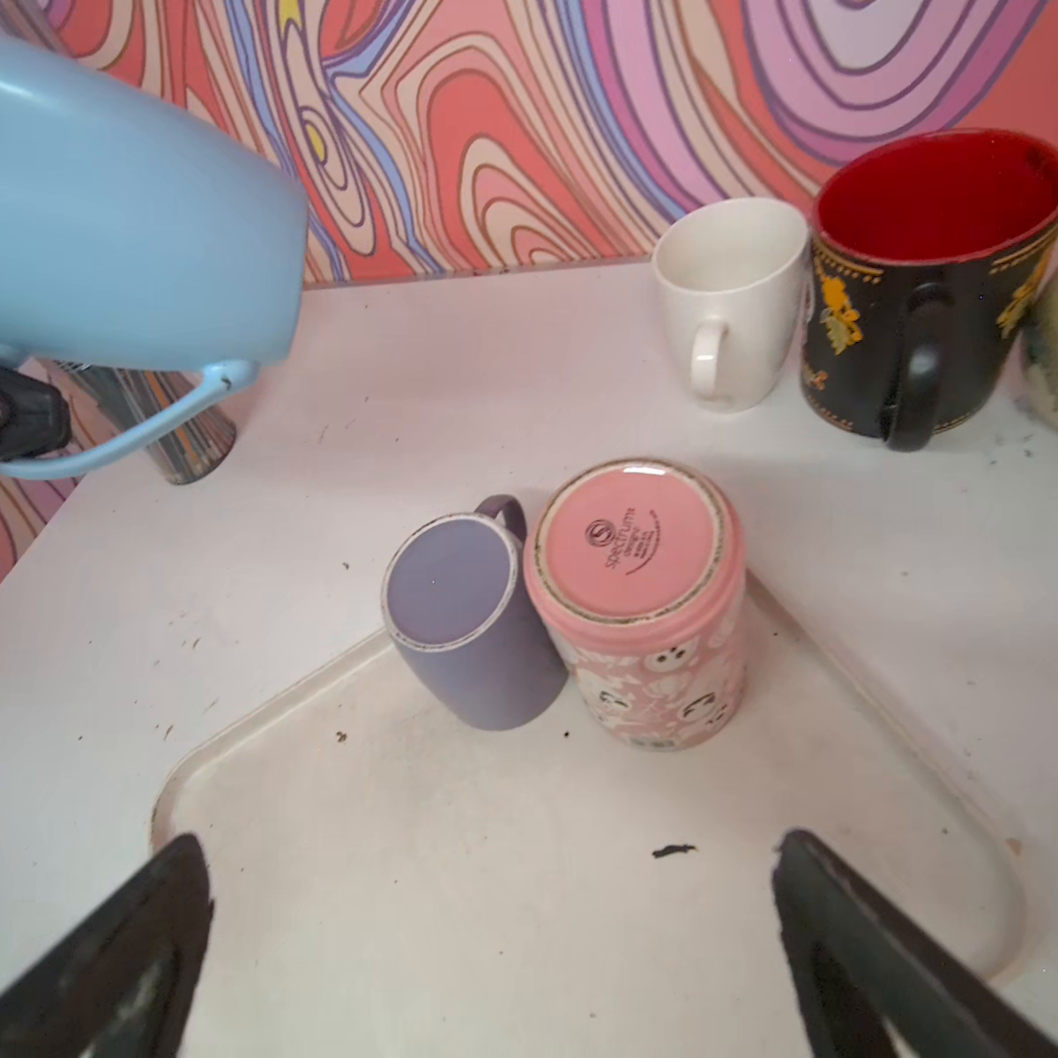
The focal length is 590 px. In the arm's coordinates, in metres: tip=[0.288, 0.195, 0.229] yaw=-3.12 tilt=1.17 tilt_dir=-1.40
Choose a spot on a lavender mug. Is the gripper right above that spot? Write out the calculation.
Lavender mug: pixel (465, 626)
Spot straight below the gripper: (644, 969)
Offset right in the picture ~ -0.048 m
Offset up in the picture ~ 0.119 m
Picture right, in the arm's axes = (cos(yaw), sin(yaw)) = (cos(-3.12), sin(-3.12)) = (-1.000, -0.022)
Picture up, in the arm's axes = (-sin(yaw), cos(yaw)) = (0.022, -1.000)
Move = offset right * picture right + offset up * picture up = -0.048 * (-1.000, -0.022) + 0.119 * (0.022, -1.000) = (0.051, -0.118) m
Target = tip + move = (0.288, 0.195) + (0.051, -0.118) = (0.339, 0.077) m
Distance to move = sqrt(0.051**2 + (-0.118)**2) = 0.129 m
Lined up (within 0.02 m)? 0.129 >= 0.02, so no
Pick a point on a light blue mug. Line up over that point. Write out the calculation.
Light blue mug: pixel (71, 226)
Spot straight below the gripper: (644, 969)
Offset right in the picture ~ -0.092 m
Offset up in the picture ~ 0.142 m
Picture right, in the arm's axes = (cos(yaw), sin(yaw)) = (cos(-3.12), sin(-3.12)) = (-1.000, -0.022)
Picture up, in the arm's axes = (-sin(yaw), cos(yaw)) = (0.022, -1.000)
Move = offset right * picture right + offset up * picture up = -0.092 * (-1.000, -0.022) + 0.142 * (0.022, -1.000) = (0.095, -0.140) m
Target = tip + move = (0.288, 0.195) + (0.095, -0.140) = (0.383, 0.055) m
Distance to move = sqrt(0.095**2 + (-0.140)**2) = 0.169 m
Already lined up (within 0.02 m)? 0.169 >= 0.02, so no
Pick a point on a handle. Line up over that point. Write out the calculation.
Handle: pixel (912, 420)
Spot straight below the gripper: (644, 969)
Offset right in the picture ~ 0.165 m
Offset up in the picture ~ 0.182 m
Picture right, in the arm's axes = (cos(yaw), sin(yaw)) = (cos(-3.12), sin(-3.12)) = (-1.000, -0.022)
Picture up, in the arm's axes = (-sin(yaw), cos(yaw)) = (0.022, -1.000)
Move = offset right * picture right + offset up * picture up = 0.165 * (-1.000, -0.022) + 0.182 * (0.022, -1.000) = (-0.161, -0.186) m
Target = tip + move = (0.288, 0.195) + (-0.161, -0.186) = (0.127, 0.009) m
Distance to move = sqrt((-0.161)**2 + (-0.186)**2) = 0.246 m
Already lined up (within 0.02 m)? 0.246 >= 0.02, so no
